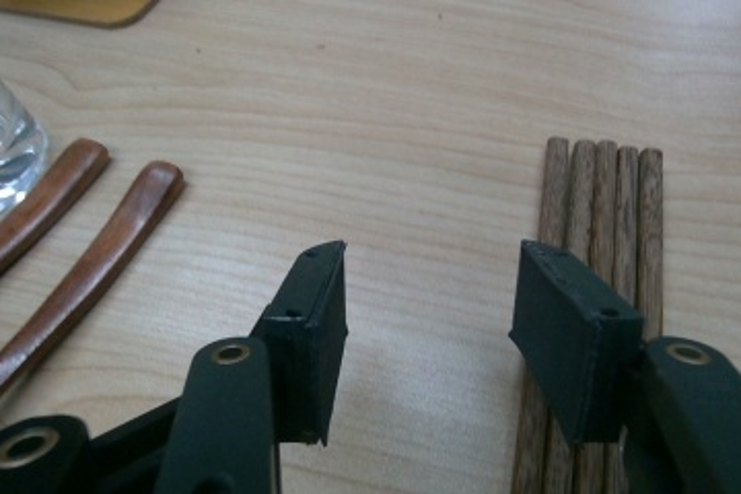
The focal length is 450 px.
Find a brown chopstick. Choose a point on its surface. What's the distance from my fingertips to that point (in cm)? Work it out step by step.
Where the fingertips would meet: at (429, 280), depth ~ 11.2 cm
Brown chopstick: at (157, 188), depth ~ 15.5 cm
Forward = object depth - fingertip depth = 15.5 - 11.2 = 4.3 cm
Right of the fingertips ~ -9.1 cm
Down from the fingertips ~ -2.9 cm
Distance = sqrt(forward**2 + right**2 + down**2) = sqrt(4.3**2 + (-9.1)**2 + (-2.9)**2) = 10.5 cm
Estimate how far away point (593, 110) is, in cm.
17.0
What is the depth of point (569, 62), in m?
0.185
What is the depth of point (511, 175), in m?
0.156
